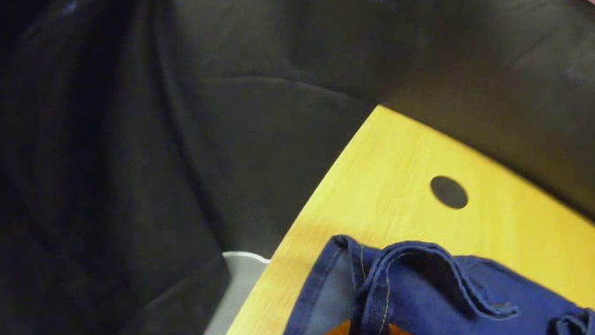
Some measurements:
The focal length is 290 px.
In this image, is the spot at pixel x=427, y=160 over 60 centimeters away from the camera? no
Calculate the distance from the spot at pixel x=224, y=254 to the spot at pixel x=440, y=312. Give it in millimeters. roughly 799 millimeters
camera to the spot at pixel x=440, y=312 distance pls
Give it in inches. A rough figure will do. roughly 7 inches
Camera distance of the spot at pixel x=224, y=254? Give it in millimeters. roughly 865 millimeters
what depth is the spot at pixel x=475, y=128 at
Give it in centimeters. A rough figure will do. roughly 35 centimeters
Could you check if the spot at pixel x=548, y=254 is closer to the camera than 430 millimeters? yes
